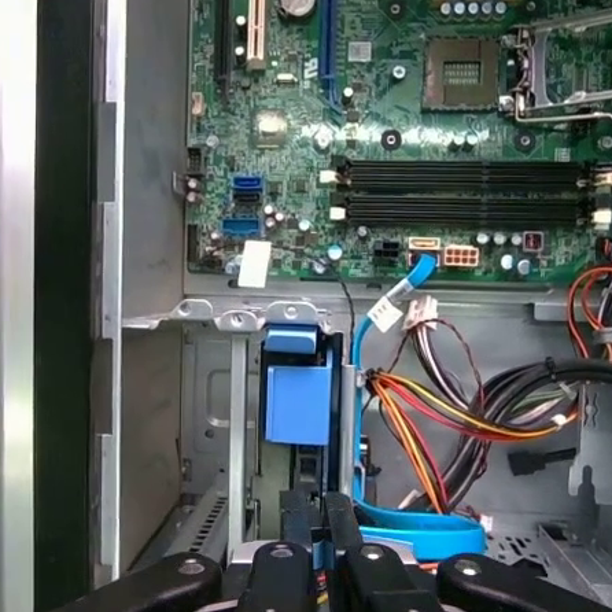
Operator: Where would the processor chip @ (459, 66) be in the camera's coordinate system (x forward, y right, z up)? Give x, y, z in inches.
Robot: (12.1, 3.9, 5.4)
